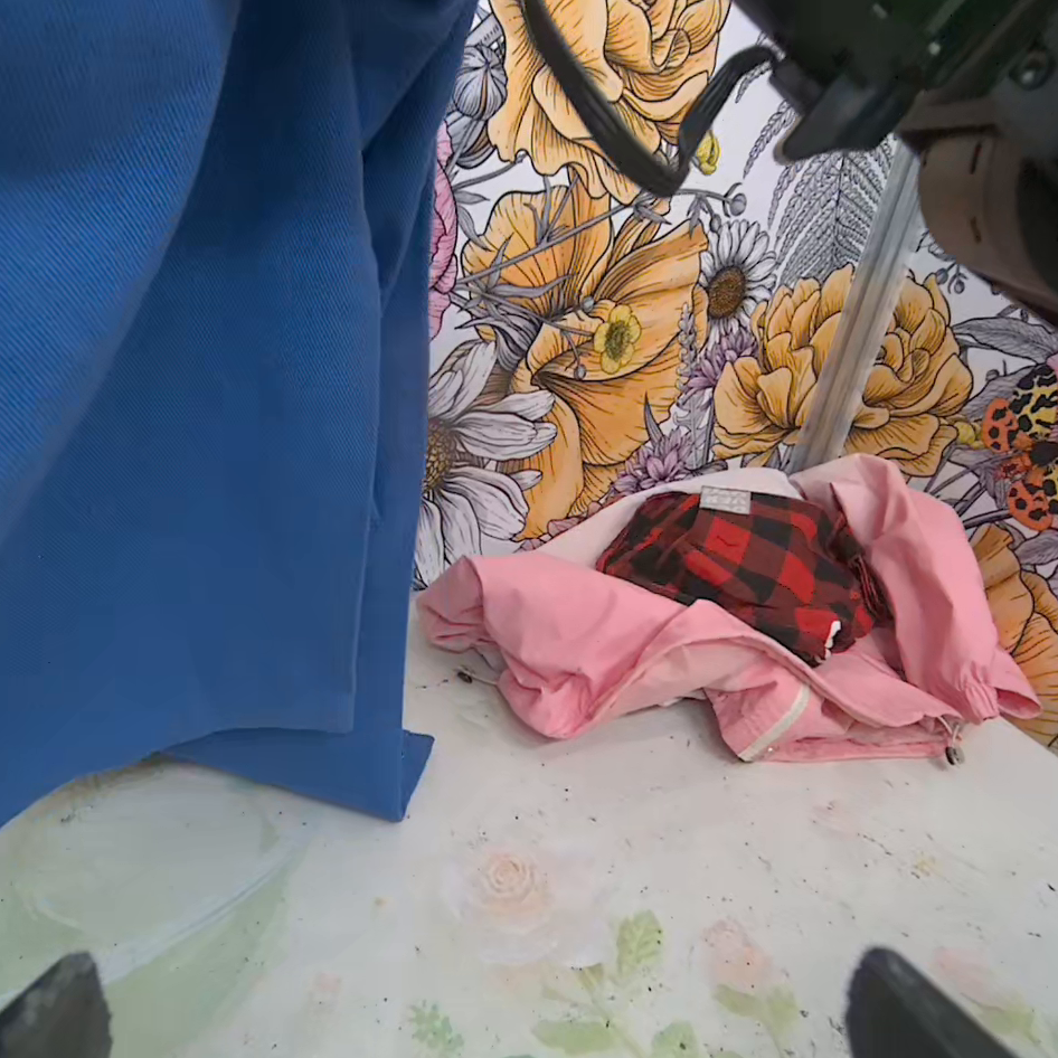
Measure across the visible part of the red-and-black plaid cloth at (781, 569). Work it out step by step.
Actual size ≈ 27.6 cm
Opposite edges: (640, 506), (891, 618)
Apparent size = √((891 − 640)² + (618 − 506)²) = 275 px
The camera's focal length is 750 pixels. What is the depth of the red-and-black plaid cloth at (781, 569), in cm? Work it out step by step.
Depth = focal length × actual size ÷ apparent size = 750 × 27.6 ÷ 275 = 75.3 cm
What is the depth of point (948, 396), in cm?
85.3
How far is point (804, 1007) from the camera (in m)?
0.46
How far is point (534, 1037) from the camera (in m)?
0.42
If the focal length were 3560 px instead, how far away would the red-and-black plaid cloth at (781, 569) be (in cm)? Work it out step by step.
Depth = focal length × actual size ÷ apparent size = 3560 × 27.6 ÷ 275 = 357.3 cm
